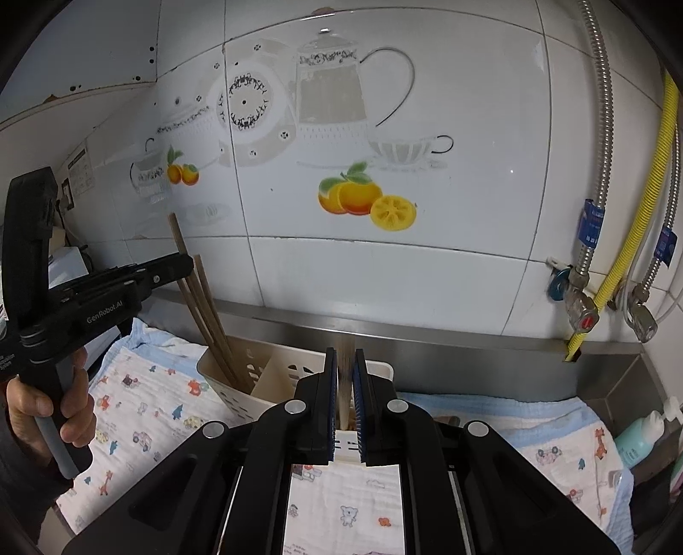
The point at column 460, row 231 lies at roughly nine inches from the camera.
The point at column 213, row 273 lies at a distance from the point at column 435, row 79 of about fifteen inches.
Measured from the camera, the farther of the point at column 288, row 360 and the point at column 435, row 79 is the point at column 288, row 360.
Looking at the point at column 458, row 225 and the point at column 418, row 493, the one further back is the point at column 458, row 225.
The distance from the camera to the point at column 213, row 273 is fourteen inches.
